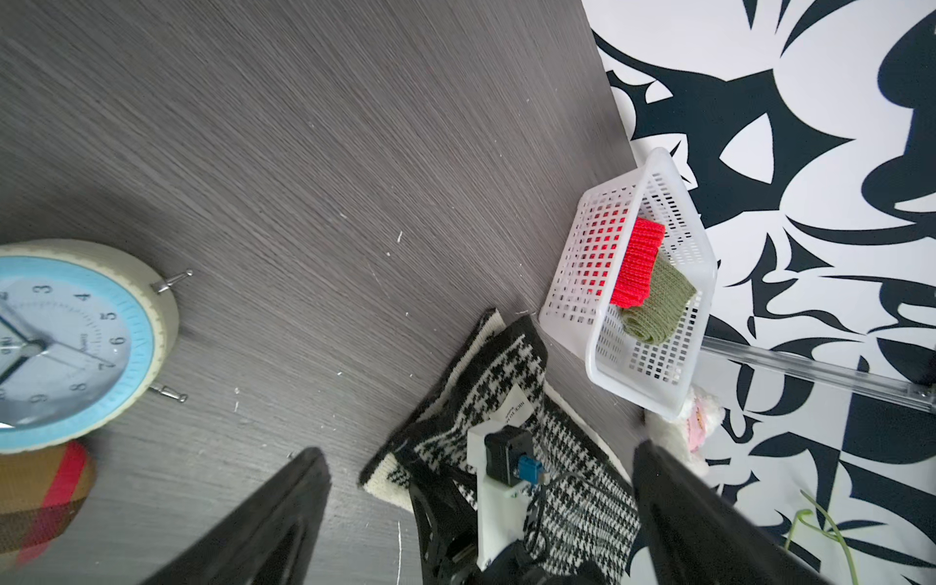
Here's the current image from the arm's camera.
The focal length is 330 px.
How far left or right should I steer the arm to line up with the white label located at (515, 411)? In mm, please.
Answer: Right 49 millimetres.
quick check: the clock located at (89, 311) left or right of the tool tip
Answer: Left.
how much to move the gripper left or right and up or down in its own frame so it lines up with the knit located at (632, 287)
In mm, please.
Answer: Right 210 millimetres; down 111 millimetres.
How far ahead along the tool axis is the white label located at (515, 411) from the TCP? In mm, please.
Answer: 215 millimetres.
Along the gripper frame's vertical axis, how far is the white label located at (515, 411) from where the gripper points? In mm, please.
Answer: Down 208 millimetres.
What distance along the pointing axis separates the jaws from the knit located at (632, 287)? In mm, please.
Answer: 320 millimetres.
